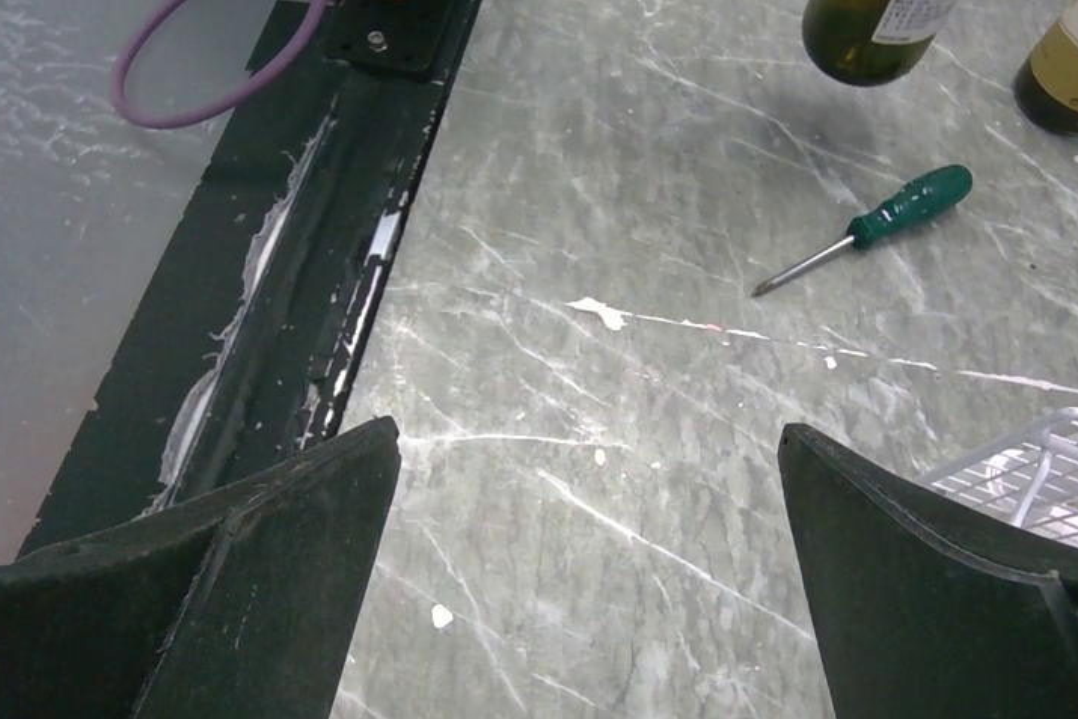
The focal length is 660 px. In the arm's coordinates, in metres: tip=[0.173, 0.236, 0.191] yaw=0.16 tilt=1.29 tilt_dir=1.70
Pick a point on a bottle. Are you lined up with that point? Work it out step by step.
Bottle: pixel (867, 35)
Going straight down, the gripper lands at: (565, 550)
Error right in the image ≈ 0.150 m
Error up in the image ≈ 0.253 m
Image right, in the arm's axes = (cos(yaw), sin(yaw)) = (cos(0.16), sin(0.16)) = (0.987, 0.159)
Image up, in the arm's axes = (-sin(yaw), cos(yaw)) = (-0.159, 0.987)
Move = error right × image right + error up × image up = 0.150 × (0.987, 0.159) + 0.253 × (-0.159, 0.987) = (0.108, 0.274) m
New position = tip + move = (0.173, 0.236) + (0.108, 0.274) = (0.281, 0.510) m
Length of the move = √(0.108² + 0.274²) = 0.295 m
Lined up (within 0.02 m)? 0.295 ≥ 0.02, so no
